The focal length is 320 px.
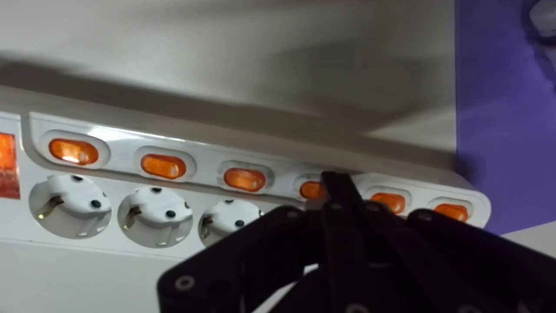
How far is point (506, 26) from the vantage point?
0.184m

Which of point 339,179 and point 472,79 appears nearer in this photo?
point 339,179

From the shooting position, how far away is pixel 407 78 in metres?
0.192

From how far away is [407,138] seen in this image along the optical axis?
209 mm

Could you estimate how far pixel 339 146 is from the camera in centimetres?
20.6

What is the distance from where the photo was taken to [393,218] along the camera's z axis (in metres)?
0.122

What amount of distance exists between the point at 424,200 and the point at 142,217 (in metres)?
0.166

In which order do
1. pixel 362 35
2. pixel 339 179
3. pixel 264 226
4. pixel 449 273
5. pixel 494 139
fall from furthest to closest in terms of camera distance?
pixel 494 139, pixel 362 35, pixel 339 179, pixel 264 226, pixel 449 273

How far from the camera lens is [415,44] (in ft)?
0.602

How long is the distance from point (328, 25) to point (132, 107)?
0.120m

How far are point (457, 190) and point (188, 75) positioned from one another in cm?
16.8

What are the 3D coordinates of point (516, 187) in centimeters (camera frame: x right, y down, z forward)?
(17.3, 2.2, 23.3)

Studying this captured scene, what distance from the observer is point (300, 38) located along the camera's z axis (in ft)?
0.578

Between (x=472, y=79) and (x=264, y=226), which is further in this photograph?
(x=472, y=79)

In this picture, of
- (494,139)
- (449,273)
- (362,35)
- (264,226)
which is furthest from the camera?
(494,139)

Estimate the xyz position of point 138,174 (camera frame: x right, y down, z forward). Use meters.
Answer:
(-0.073, 0.009, 0.166)

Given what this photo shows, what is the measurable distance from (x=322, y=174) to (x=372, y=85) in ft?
0.222

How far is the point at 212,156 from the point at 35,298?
19.0 centimetres

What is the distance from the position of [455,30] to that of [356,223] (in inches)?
5.31

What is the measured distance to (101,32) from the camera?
0.165m

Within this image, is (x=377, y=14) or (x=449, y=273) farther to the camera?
(x=377, y=14)

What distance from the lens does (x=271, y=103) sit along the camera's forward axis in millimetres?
190

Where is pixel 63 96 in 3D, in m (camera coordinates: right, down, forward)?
(-0.120, -0.034, 0.176)
